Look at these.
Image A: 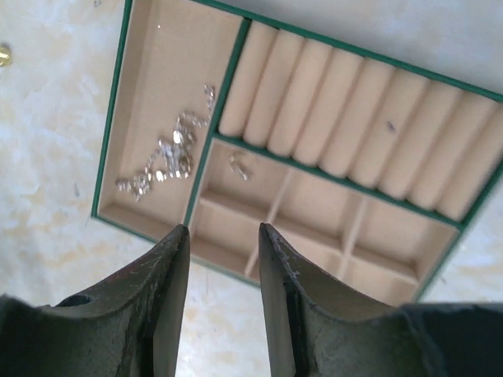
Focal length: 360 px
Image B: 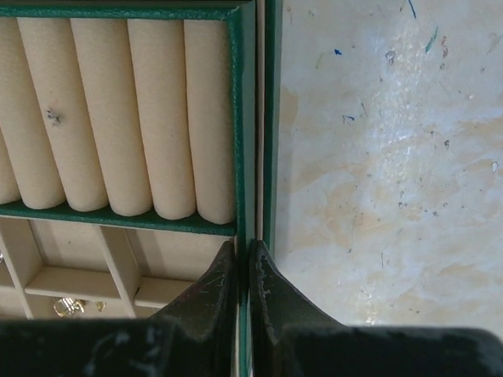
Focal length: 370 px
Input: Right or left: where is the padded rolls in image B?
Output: left
